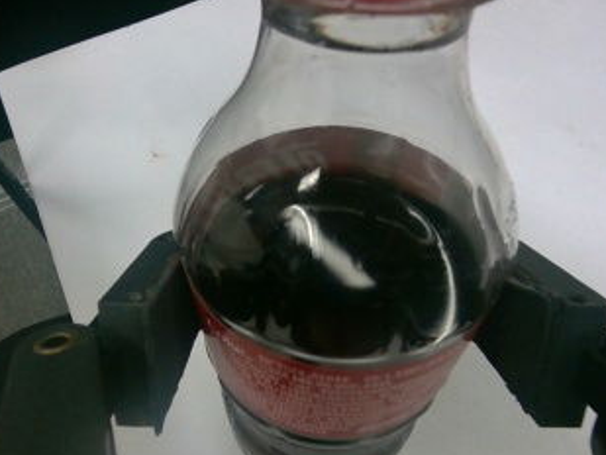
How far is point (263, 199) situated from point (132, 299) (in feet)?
0.09

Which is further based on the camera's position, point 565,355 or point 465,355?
point 465,355

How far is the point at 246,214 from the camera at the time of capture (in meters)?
0.07

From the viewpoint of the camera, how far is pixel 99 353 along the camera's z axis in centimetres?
6.7

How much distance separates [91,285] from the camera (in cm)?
23.2

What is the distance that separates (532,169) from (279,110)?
23.4 centimetres

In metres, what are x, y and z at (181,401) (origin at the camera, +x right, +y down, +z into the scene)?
(-0.055, 0.078, 0.190)

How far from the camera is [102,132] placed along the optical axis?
1.025 ft

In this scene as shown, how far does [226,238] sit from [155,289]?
16 mm

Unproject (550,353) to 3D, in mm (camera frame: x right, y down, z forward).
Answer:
(43, 22, 74)

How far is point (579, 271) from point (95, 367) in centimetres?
22.5

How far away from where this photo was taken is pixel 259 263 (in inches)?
2.73

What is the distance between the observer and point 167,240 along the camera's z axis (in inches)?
3.69

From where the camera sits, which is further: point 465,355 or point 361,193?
point 465,355

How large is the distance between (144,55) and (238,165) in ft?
1.17

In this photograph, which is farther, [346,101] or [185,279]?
[185,279]

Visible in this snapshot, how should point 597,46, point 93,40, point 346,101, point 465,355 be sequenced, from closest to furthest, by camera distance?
point 346,101 < point 465,355 < point 597,46 < point 93,40

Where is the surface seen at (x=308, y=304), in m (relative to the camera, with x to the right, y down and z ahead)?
(0.001, 0.012, 0.067)

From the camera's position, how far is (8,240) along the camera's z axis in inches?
44.61

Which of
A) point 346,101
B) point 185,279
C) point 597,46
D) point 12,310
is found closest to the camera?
point 346,101

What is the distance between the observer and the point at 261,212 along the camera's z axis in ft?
0.23

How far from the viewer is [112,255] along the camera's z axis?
9.54 inches
